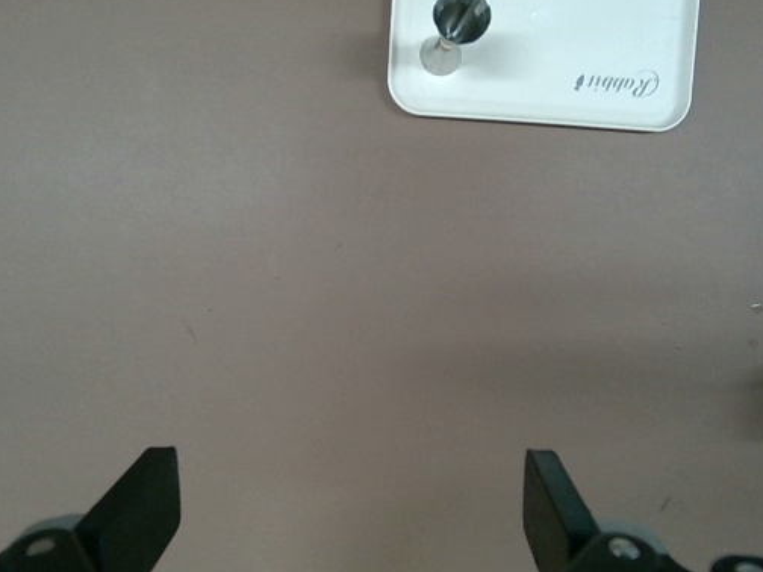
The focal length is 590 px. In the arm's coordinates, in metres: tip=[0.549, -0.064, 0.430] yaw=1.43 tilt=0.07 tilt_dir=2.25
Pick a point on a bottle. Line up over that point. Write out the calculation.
Bottle: at (457, 18)
Where the gripper would land: (358, 310)
Error right in the image ≈ 0.085 m
Error up in the image ≈ 0.246 m
Image right, in the arm's axes = (cos(yaw), sin(yaw)) = (cos(1.43), sin(1.43)) = (0.140, 0.990)
Image up, in the arm's axes = (-sin(yaw), cos(yaw)) = (-0.990, 0.140)
Move = error right * image right + error up * image up = 0.085 * (0.140, 0.990) + 0.246 * (-0.990, 0.140) = (-0.232, 0.119) m
New position = tip + move = (0.549, -0.064) + (-0.232, 0.119) = (0.317, 0.055) m
Length of the move = sqrt((-0.232)^2 + 0.119^2) = 0.261 m
Lined up already (within 0.02 m)? 0.261 >= 0.02, so no
